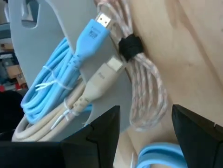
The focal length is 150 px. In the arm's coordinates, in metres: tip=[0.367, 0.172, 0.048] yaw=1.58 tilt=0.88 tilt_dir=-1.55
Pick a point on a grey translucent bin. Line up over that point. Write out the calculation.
Grey translucent bin: at (33, 42)
Spot straight below the gripper: (180, 94)
Error right in the picture ≈ -0.232 m
Error up in the picture ≈ 0.033 m
Picture right, in the arm's axes = (cos(yaw), sin(yaw)) = (cos(1.58), sin(1.58)) = (-0.009, 1.000)
Picture up, in the arm's axes = (-sin(yaw), cos(yaw)) = (-1.000, -0.009)
Move = error right * picture right + error up * picture up = -0.232 * (-0.009, 1.000) + 0.033 * (-1.000, -0.009) = (-0.031, -0.232) m
Goal = tip + move = (0.367, 0.172) + (-0.031, -0.232) = (0.336, -0.060) m
Length of the move = sqrt((-0.031)^2 + (-0.232)^2) = 0.234 m
Lined up before the move (within 0.02 m)? 0.234 >= 0.02, so no
